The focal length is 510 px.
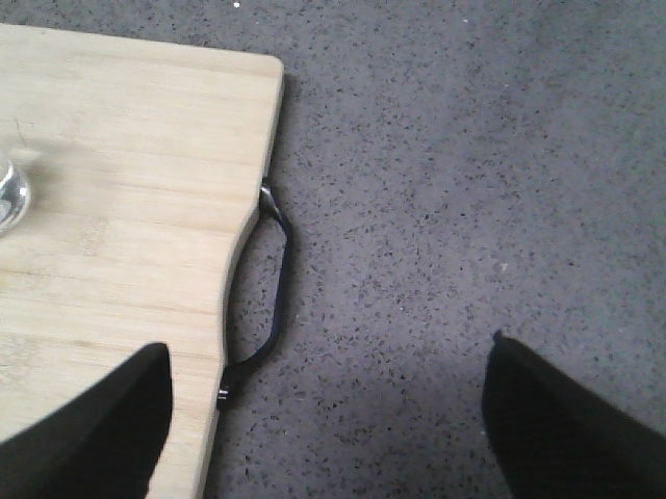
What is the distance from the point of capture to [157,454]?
0.330 ft

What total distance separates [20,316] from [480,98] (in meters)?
0.273

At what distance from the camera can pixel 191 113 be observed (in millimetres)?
277

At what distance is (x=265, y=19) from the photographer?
0.339 m

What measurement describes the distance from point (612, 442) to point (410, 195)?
214mm

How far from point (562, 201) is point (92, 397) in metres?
0.263

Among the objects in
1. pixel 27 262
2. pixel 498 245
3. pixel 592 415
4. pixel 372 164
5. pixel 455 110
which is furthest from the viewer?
pixel 455 110

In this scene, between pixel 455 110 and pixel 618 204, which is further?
pixel 455 110

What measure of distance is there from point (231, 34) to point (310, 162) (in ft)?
0.365

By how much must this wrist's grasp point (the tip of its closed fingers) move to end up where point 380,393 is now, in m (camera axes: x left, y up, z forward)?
(-0.019, -0.038, 0.112)

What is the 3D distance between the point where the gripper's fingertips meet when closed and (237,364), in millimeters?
114

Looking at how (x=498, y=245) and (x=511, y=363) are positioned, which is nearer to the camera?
(x=511, y=363)

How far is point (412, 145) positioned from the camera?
0.979 ft

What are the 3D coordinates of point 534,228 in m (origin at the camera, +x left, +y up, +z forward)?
(-0.106, 0.005, 0.276)

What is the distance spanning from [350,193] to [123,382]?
19.9cm

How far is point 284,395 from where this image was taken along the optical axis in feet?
0.742

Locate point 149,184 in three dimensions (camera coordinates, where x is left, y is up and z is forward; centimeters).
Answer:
(9.3, 2.7, 25.4)

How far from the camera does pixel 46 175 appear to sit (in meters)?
0.254

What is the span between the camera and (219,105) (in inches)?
11.03

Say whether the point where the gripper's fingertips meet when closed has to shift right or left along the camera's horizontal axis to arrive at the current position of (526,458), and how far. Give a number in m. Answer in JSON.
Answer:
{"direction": "right", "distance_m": 0.035}

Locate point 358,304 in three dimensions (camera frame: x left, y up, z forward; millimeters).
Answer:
(-10, -32, 249)

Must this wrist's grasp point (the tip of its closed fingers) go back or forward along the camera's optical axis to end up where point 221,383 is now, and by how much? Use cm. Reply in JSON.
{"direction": "forward", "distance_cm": 9.6}

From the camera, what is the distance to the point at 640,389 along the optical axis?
0.779ft

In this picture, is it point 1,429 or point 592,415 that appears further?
point 1,429

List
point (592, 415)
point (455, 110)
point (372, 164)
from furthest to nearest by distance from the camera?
1. point (455, 110)
2. point (372, 164)
3. point (592, 415)

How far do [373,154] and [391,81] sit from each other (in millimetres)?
59

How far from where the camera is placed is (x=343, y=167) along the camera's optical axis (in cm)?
28.8
